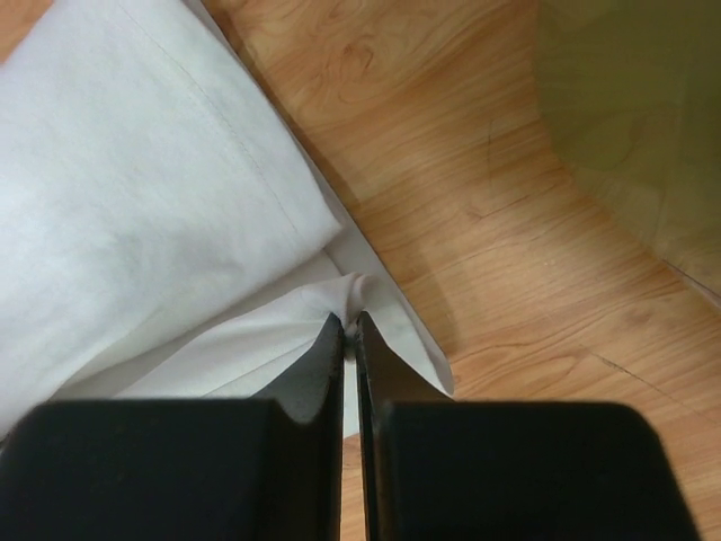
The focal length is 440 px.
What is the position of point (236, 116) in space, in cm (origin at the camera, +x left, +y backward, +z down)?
(4.8, -17.6, -6.1)

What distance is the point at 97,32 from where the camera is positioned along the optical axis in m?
0.17

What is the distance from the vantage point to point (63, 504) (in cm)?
2.9

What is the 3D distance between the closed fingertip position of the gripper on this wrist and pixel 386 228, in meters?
0.05

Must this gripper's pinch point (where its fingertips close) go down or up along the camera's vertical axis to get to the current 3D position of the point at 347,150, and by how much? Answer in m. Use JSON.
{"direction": "up", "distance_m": 0.068}

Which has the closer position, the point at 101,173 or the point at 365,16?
the point at 365,16

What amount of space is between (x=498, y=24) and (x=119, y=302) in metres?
0.20

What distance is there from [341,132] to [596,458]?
162 millimetres

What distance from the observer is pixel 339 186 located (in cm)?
18.3

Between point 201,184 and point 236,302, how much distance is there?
54 mm

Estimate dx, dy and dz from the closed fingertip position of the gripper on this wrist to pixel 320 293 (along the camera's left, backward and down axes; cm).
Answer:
(1.2, -1.3, -1.1)

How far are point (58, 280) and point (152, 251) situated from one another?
0.177ft

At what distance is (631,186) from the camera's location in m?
0.17

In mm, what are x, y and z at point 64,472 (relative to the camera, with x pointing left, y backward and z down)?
(21, -31, 14)

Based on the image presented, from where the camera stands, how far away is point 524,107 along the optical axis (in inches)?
6.48

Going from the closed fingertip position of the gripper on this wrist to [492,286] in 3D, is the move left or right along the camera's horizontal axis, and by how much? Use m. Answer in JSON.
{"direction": "right", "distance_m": 0.060}

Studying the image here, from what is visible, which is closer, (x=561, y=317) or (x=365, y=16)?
(x=365, y=16)

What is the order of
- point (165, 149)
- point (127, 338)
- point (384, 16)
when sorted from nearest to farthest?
point (384, 16)
point (165, 149)
point (127, 338)

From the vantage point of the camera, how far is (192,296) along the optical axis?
0.20m

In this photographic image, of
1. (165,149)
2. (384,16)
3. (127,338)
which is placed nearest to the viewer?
(384,16)

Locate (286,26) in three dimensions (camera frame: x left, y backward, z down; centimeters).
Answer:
(2.7, -16.7, -9.3)

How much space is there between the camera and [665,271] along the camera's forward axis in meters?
0.17

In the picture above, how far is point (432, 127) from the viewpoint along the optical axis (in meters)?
0.17

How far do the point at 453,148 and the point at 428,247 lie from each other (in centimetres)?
4.1

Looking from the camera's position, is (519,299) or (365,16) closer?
(365,16)

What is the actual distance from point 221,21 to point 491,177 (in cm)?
12.3

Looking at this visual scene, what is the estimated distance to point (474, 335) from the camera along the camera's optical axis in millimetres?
194
